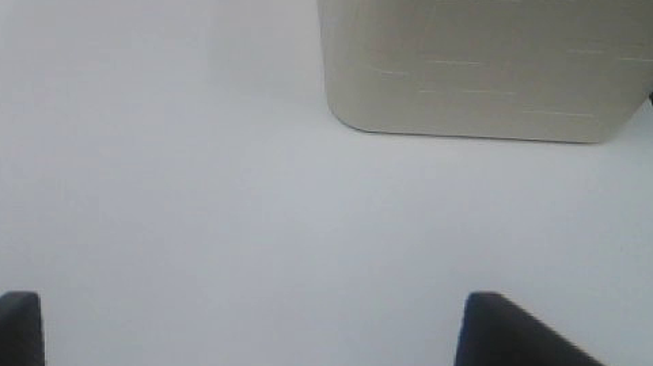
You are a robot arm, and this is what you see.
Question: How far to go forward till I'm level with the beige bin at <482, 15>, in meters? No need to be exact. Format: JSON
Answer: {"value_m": 0.30}

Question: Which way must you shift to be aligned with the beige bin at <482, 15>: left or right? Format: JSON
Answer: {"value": "right"}

